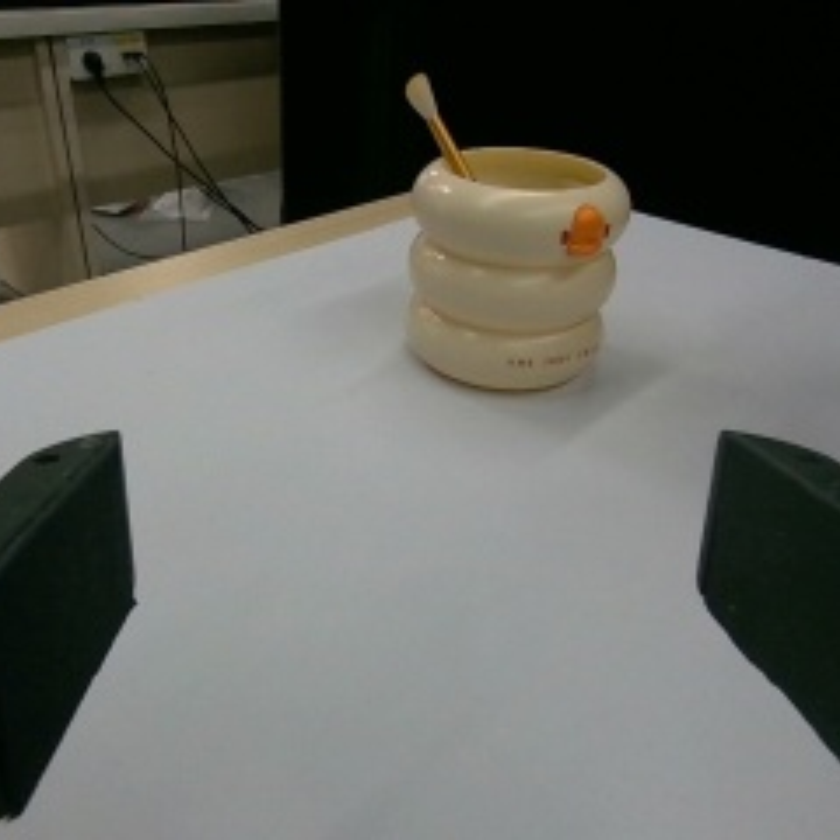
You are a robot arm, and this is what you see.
Operator: need width of the cup
Robot: 9.6 centimetres.
